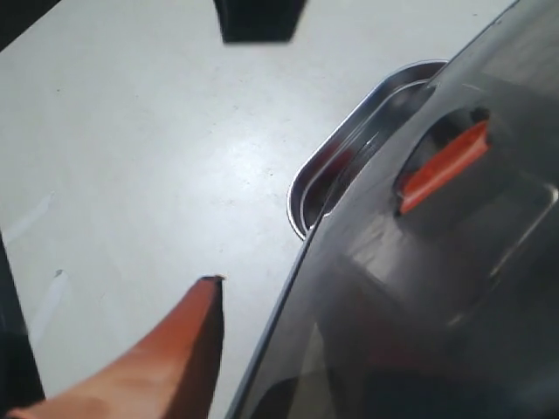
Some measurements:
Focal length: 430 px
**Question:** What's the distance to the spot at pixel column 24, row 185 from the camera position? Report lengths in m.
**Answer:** The camera is 0.524 m from the spot at pixel column 24, row 185.

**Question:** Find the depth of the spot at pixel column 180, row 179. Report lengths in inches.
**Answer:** I'd say 16.7 in.

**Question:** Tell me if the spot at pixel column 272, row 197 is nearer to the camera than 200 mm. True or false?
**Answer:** false

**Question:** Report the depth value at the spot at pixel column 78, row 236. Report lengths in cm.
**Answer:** Depth: 44.3 cm.

